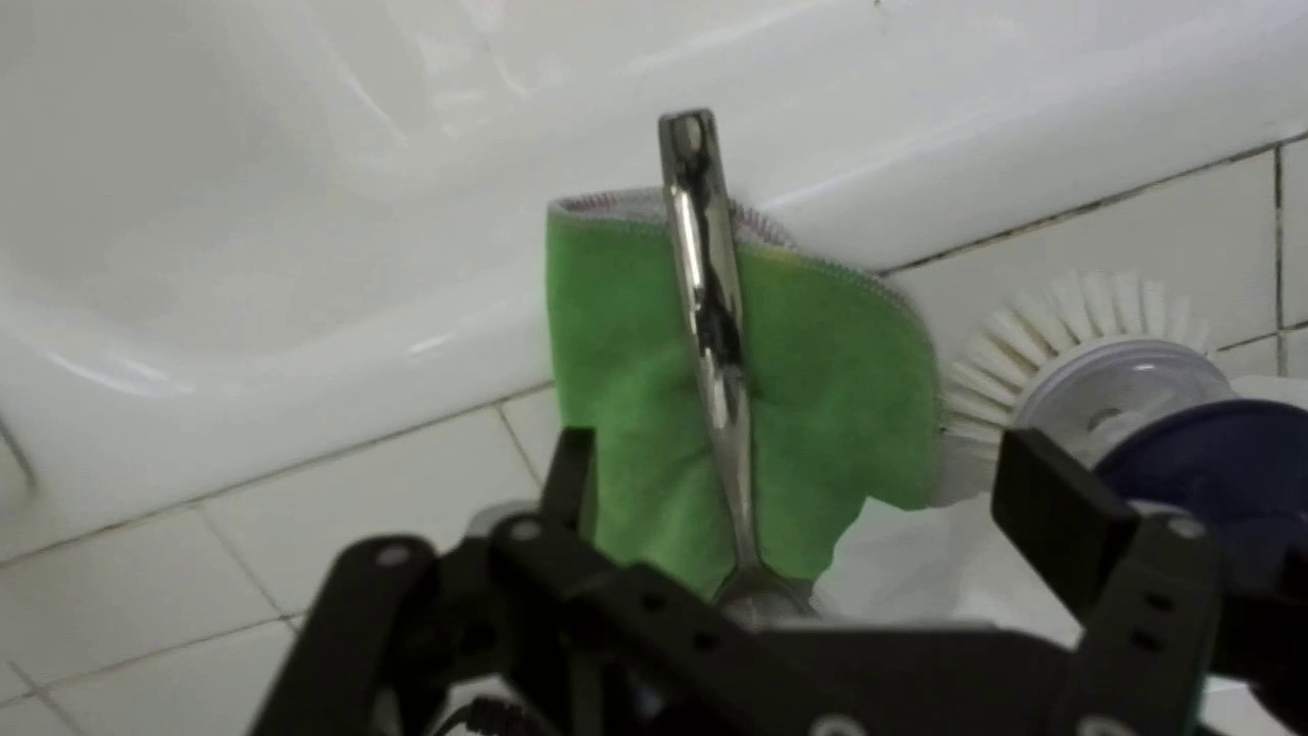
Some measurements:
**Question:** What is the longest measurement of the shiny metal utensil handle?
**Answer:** The physical length of the shiny metal utensil handle comes to roughly 0.133 m.

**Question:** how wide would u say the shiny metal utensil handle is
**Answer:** The shiny metal utensil handle has a width of 0.014 m.

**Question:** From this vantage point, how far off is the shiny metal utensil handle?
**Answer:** Relative to the camera, the shiny metal utensil handle sits at a depth of 0.184 m.

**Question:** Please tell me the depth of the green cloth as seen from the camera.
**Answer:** From the viewpoint of this photo, the green cloth is 0.207 m away.

